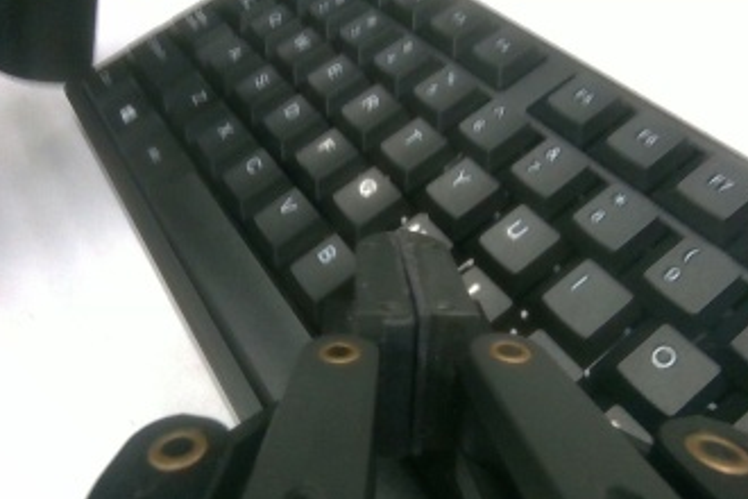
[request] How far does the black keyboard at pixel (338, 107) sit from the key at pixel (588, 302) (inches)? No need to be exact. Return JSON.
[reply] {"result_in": 3}
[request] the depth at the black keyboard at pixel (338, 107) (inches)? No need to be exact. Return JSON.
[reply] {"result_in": 6}
